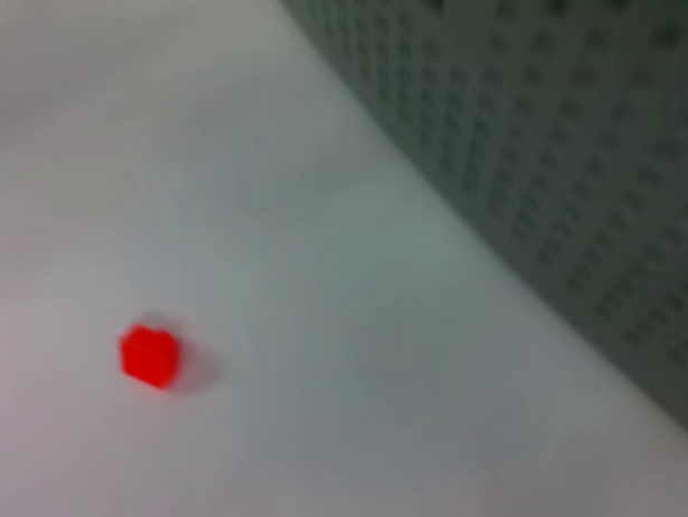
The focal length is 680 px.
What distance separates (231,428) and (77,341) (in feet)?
0.21

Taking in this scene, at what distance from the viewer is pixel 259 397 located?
234 mm

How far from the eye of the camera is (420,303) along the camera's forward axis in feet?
0.78

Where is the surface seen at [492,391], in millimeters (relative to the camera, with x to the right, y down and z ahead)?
(49, 44, 226)

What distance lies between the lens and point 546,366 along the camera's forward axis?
8.91 inches

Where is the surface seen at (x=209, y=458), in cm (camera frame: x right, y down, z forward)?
(-4.5, 6.7, 22.9)

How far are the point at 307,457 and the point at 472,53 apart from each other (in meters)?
0.14

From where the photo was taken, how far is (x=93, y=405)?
23.9cm

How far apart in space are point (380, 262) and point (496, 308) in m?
0.04

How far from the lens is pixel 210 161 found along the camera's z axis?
0.862ft

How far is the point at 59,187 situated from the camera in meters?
0.27

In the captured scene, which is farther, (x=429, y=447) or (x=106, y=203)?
(x=106, y=203)

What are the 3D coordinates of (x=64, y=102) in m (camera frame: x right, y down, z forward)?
(-0.112, -0.062, 0.277)

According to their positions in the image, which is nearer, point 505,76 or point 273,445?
point 505,76

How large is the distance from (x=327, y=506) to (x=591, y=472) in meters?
0.08

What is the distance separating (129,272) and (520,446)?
0.491 ft

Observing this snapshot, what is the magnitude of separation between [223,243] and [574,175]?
142mm

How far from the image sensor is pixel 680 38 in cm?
9.8

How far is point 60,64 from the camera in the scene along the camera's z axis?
0.926 ft

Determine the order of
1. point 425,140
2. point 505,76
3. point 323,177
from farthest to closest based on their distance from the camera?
point 323,177 > point 425,140 > point 505,76

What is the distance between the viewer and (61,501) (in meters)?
0.23

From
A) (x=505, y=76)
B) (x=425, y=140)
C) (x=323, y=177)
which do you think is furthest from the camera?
(x=323, y=177)

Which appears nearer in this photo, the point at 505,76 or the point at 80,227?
the point at 505,76
